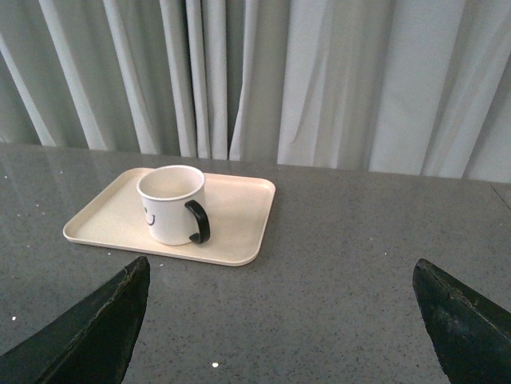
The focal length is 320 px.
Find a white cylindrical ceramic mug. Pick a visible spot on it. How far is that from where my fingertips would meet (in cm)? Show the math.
Where the fingertips would meet: at (280, 267), depth ≈ 10.0 cm
White cylindrical ceramic mug: at (181, 199), depth ≈ 42.2 cm
Forward = object depth − fingertip depth = 42.2 − 10.0 = 32.2 cm
Right of the fingertips ≈ -10.6 cm
Down from the fingertips ≈ -1.8 cm
Distance = √(forward² + right² + down²) = √(32.2² + (-10.6)² + (-1.8)²) = 33.9 cm
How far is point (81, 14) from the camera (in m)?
0.624
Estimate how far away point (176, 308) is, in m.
0.377
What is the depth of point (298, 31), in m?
0.528
